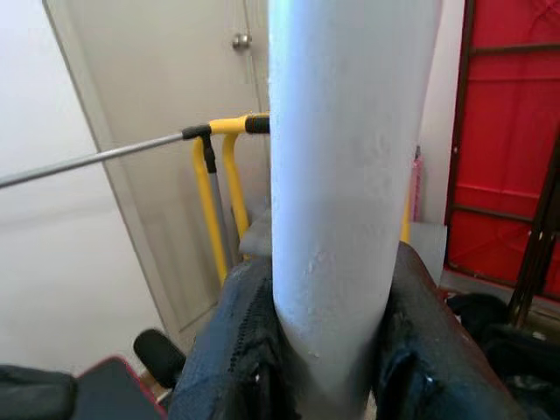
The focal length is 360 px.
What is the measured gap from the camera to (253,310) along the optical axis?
0.065m

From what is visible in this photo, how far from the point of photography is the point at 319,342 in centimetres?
6.4

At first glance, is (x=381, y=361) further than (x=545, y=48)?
No

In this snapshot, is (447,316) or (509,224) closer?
(447,316)

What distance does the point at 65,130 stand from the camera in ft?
2.615

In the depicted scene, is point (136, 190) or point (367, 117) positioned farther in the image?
point (136, 190)

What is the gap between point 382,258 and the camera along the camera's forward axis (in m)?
0.060

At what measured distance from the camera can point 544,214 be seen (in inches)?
31.26

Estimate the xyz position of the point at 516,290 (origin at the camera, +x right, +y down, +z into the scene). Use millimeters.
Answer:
(582, 209, 882)

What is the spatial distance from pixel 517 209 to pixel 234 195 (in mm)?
730

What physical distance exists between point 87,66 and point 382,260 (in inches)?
37.11

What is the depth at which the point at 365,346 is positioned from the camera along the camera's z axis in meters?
0.066

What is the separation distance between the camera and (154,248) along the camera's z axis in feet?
3.461

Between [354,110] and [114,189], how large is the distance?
946mm

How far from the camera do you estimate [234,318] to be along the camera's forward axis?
0.207ft

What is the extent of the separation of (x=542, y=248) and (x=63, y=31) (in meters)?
1.178

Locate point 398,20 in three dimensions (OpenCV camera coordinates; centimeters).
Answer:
(1.5, -2.4, 4.7)

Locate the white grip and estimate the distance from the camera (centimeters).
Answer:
(350, 175), 5.4 centimeters
